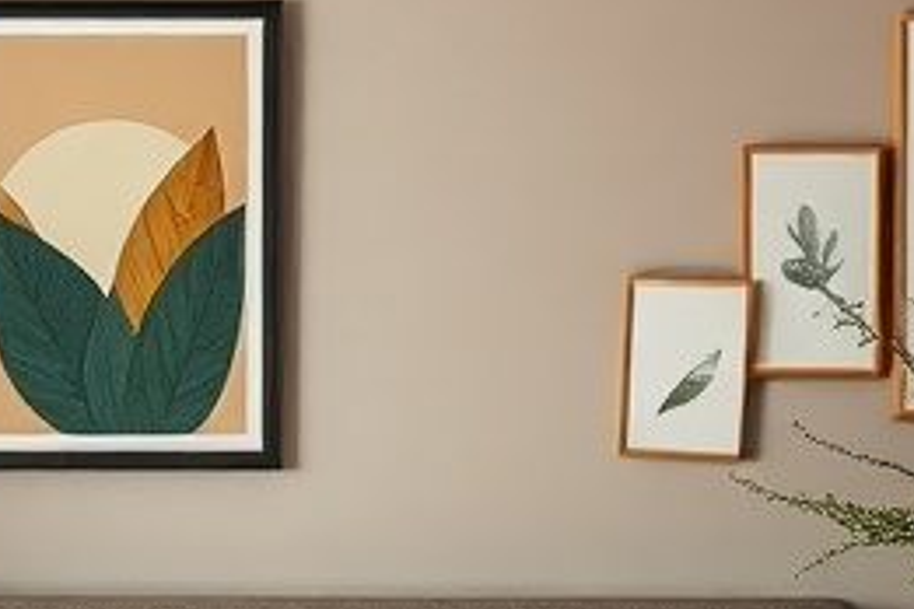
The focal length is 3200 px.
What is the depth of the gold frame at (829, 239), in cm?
514.1
